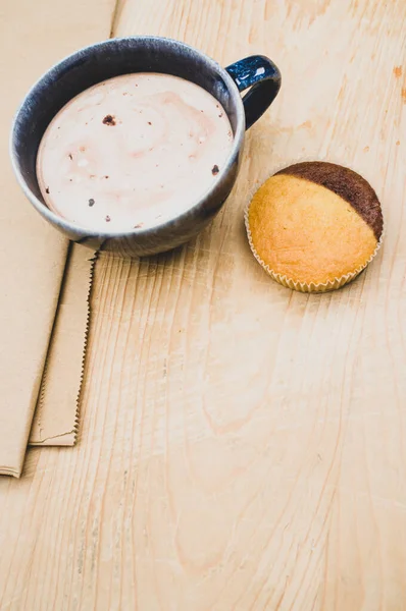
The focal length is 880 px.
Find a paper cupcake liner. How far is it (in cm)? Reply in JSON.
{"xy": [305, 284], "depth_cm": 45.9}
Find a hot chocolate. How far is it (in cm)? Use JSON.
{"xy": [133, 152], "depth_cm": 44.7}
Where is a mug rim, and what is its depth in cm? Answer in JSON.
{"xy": [158, 224], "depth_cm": 41.6}
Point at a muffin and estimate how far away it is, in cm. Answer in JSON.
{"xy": [314, 225], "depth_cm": 45.9}
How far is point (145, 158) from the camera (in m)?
0.444
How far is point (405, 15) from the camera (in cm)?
52.4
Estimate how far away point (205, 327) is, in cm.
46.8
